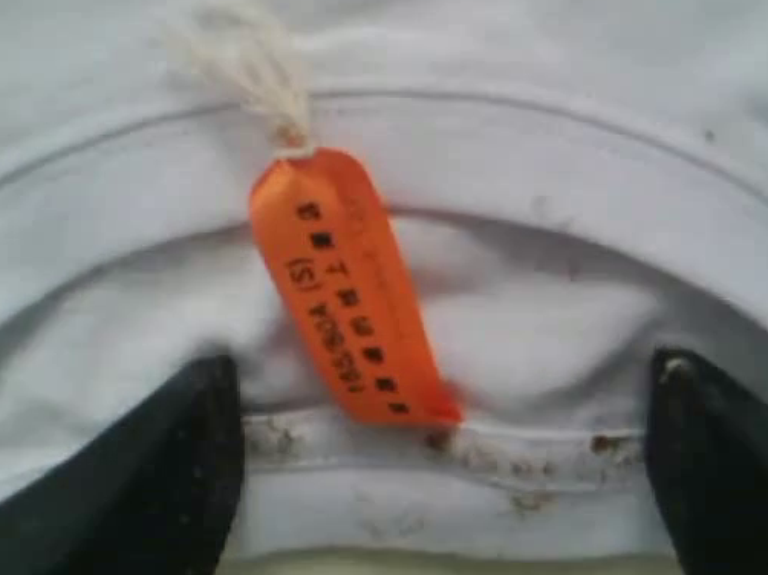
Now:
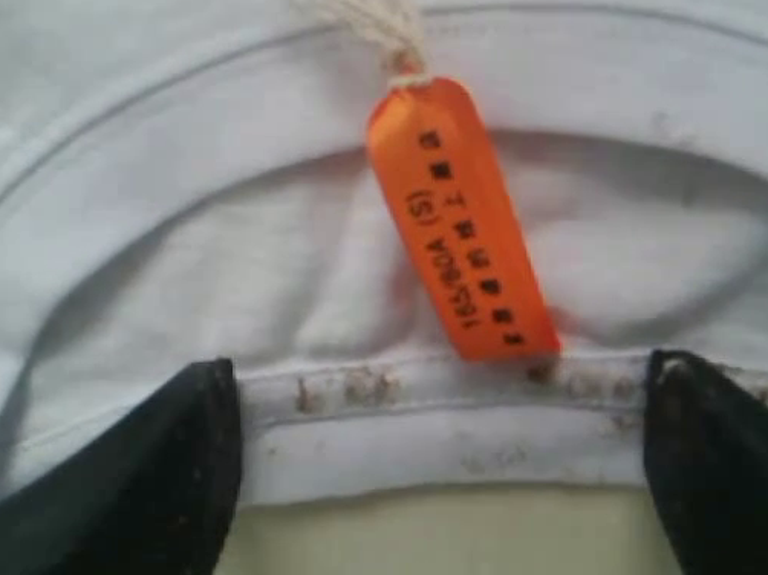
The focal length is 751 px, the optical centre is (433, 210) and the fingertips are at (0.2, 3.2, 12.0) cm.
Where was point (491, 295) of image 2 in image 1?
[375, 363]
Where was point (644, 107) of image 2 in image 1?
[526, 191]
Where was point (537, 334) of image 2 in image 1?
[427, 404]
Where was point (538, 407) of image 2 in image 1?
[438, 476]
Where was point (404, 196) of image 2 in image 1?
[284, 263]
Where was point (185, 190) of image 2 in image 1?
[80, 258]
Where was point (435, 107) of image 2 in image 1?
[314, 179]
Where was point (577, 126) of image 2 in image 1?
[462, 203]
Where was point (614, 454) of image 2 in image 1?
[513, 533]
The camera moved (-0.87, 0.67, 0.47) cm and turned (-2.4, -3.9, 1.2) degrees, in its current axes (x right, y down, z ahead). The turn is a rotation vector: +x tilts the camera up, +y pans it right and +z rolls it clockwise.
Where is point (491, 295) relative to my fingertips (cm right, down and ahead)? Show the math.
Match in image 1: (375, 363)
Lens distortion: small
With the camera's turn undone = (375, 363) rotated by (2.4, 3.9, -1.2) degrees = (429, 331)
Shift in x = 429 − 491 = -62 px
Pixels from centre = 429 − 433 = -4 px
Depth = (focal length × move right − pixels from centre × move ahead) ÷ shift = (751 × (-0.87) − (-4) × 0.47) ÷ (-62) = (-653.37 − (-1.88)) ÷ (-62) = -651.49 ÷ (-62) = 10.5 cm
Right of the camera = (x − centre x) × depth ÷ focal length = (491 − 433) × 10.5 ÷ 751 = 0.8 cm
Down from the camera = (y − centre y) × depth ÷ focal length = (295 − 210) × 10.5 ÷ 751 = 1.2 cm
Offset = (right, down, depth) − fingertips = (0.8, 1.2, 10.5) − (0.2, 3.2, 12.0) = (0.6, -2.0, -1.5) cm
Would the fingertips close on that exact spot? no
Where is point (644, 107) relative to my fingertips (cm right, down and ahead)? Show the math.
Match in image 1: (526, 191)
Lens distortion: small
With the camera's turn undone = (526, 191) rotated by (2.4, 3.9, -1.2) degrees = (578, 157)
Shift in x = 578 − 644 = -66 px
Pixels from centre = 578 − 433 = 145 px
Depth = (focal length × move right − pixels from centre × move ahead) ÷ shift = (751 × (-0.87) − 145 × 0.47) ÷ (-66) = (-653.37 − 68.15) ÷ (-66) = -721.52 ÷ (-66) = 10.9 cm
Right of the camera = (x − centre x) × depth ÷ focal length = (644 − 433) × 10.9 ÷ 751 = 3.1 cm
Down from the camera = (y − centre y) × depth ÷ focal length = (107 − 210) × 10.9 ÷ 751 = -1.5 cm
Offset = (right, down, depth) − fingertips = (3.1, -1.5, 10.9) − (0.2, 3.2, 12.0) = (2.9, -4.7, -1.1) cm
Would the fingertips close on that exact spot? no
